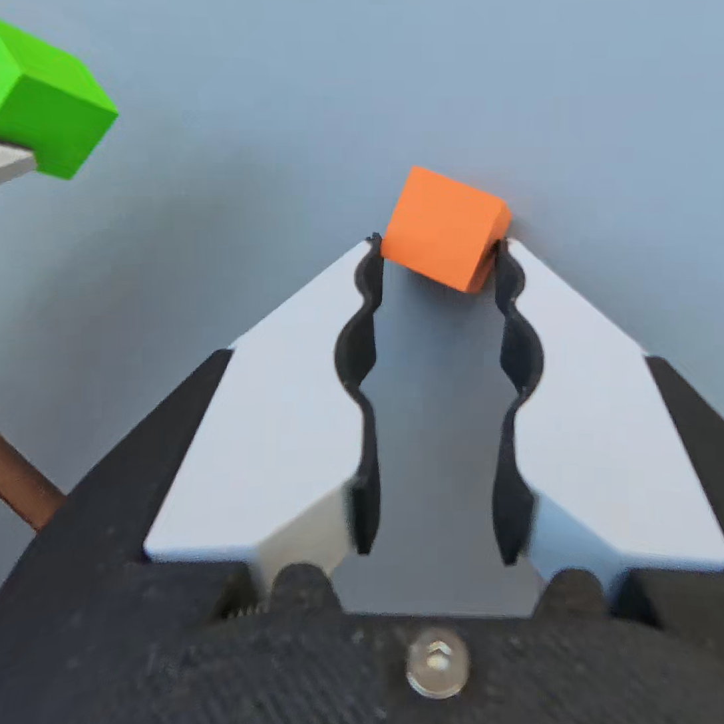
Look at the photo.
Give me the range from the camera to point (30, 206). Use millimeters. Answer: 220 millimeters.
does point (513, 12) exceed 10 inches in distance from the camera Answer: No.
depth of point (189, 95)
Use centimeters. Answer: 18.7 centimeters.
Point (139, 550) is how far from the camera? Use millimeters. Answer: 71 millimeters.
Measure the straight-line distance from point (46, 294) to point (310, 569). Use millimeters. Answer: 199 millimeters.
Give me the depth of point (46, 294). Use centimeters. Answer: 22.2 centimeters.
